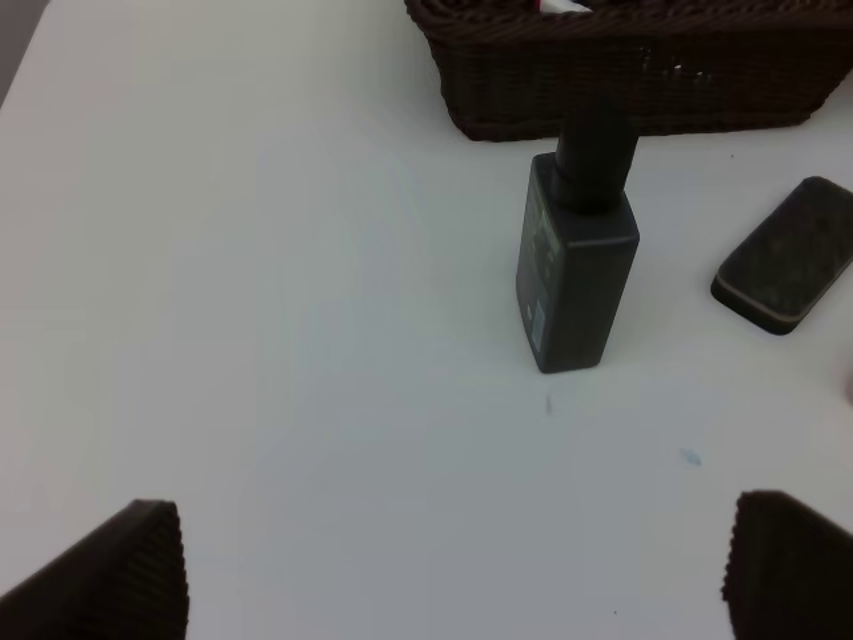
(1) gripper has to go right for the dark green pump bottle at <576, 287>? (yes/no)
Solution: yes
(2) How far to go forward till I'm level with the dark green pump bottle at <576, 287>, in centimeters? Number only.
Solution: 23.1
